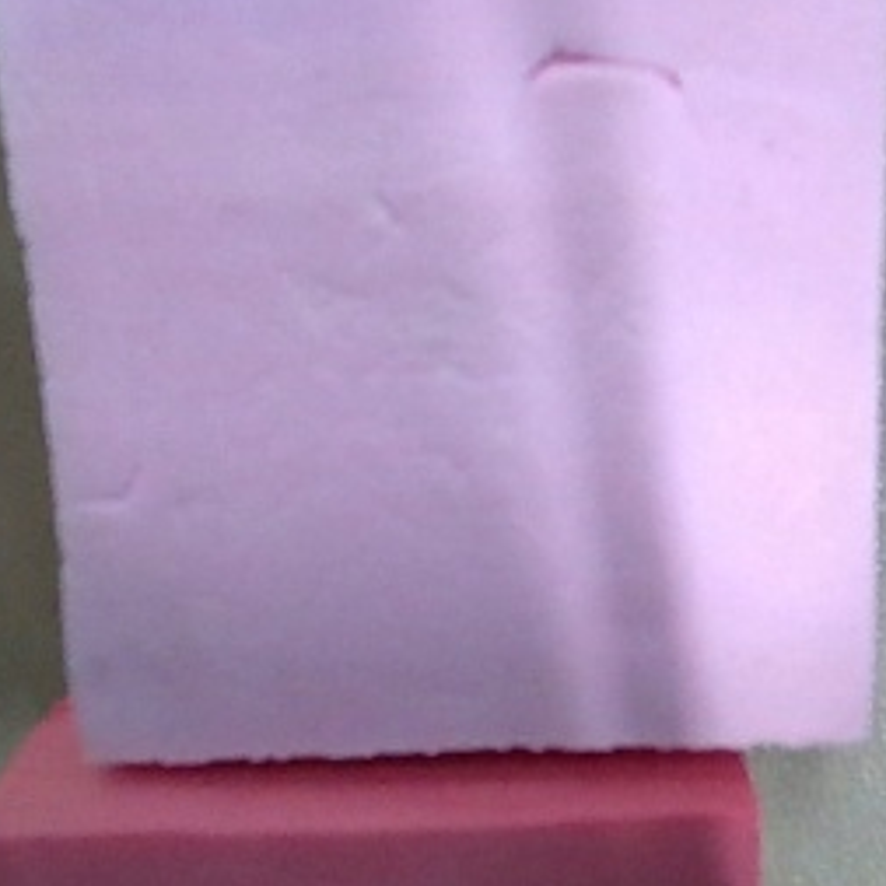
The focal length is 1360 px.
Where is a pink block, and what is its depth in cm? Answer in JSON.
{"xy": [453, 187], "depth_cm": 9.0}
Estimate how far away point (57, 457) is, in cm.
9.9
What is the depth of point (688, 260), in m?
0.091
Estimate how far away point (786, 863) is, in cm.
16.6
